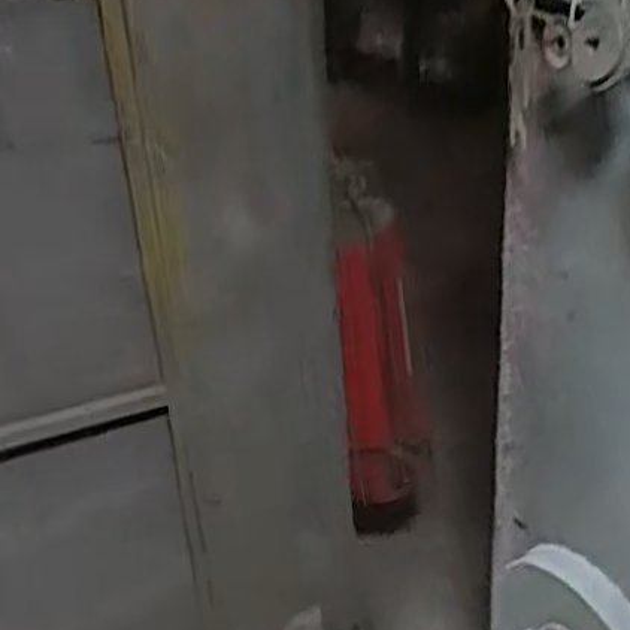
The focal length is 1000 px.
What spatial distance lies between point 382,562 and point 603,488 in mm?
828

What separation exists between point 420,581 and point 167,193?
76.5 cm

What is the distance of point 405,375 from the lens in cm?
158.6

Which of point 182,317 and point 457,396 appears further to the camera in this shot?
point 457,396

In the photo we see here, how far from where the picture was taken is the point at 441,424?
1581 millimetres

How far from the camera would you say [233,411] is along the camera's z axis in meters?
1.459

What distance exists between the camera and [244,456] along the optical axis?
1.504 m

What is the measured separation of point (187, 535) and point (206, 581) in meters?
0.102

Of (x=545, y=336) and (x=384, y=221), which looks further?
(x=384, y=221)

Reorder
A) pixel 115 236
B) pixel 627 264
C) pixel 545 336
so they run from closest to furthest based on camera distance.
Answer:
pixel 627 264
pixel 545 336
pixel 115 236

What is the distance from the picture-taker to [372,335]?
157.8 cm

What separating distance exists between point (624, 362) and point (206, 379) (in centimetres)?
73.6

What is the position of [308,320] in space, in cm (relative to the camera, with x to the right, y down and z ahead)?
(-1.0, 0.8, 151.3)

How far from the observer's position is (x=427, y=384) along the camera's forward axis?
5.199 feet

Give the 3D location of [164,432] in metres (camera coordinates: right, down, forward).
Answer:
(-0.215, 0.168, 1.446)

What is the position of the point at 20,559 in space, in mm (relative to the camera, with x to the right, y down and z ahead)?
(-439, 364, 1506)

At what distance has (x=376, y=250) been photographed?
1.579 m

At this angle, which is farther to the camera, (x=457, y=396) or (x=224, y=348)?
(x=457, y=396)

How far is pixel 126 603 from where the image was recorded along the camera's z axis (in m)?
1.589

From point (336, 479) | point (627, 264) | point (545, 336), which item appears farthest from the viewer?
point (336, 479)

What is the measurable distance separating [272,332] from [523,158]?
685mm

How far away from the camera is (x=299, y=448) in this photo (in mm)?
1521

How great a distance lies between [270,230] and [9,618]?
2.368 ft
